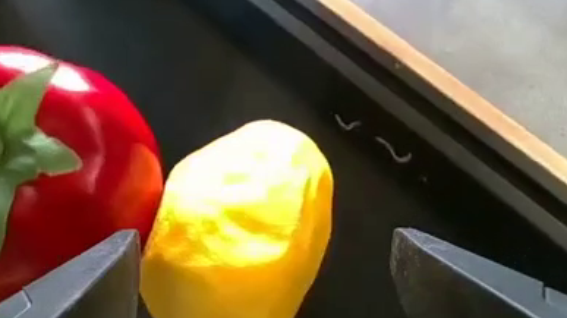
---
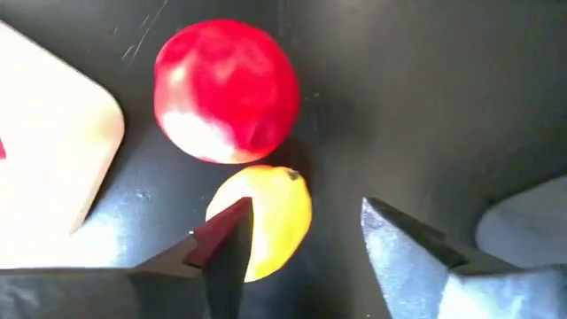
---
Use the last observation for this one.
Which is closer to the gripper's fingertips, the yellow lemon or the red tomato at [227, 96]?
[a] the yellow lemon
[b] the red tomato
[a]
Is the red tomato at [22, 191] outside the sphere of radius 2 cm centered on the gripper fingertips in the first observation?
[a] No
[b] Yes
[b]
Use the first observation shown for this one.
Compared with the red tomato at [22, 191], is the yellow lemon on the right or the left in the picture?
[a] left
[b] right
[b]
